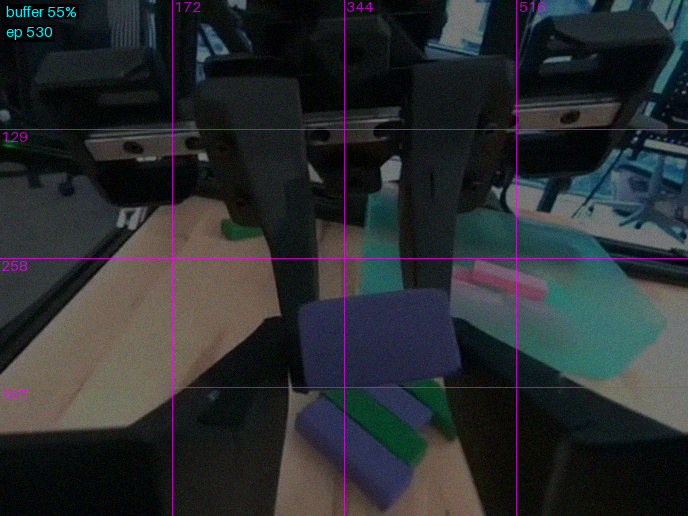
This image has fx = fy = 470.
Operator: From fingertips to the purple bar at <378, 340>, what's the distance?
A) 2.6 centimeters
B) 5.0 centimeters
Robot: A
